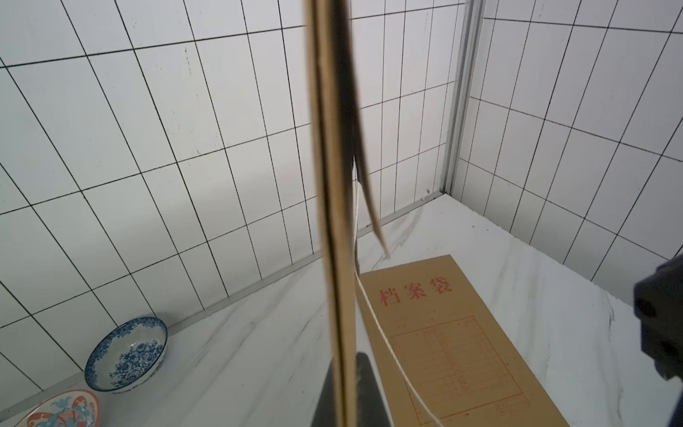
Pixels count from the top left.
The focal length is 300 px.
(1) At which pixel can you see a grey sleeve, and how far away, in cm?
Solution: This photo doesn't show any grey sleeve.
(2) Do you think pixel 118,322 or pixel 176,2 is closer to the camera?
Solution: Pixel 176,2 is nearer the lens.
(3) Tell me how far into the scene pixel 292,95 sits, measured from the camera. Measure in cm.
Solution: Approximately 52.3 centimetres.
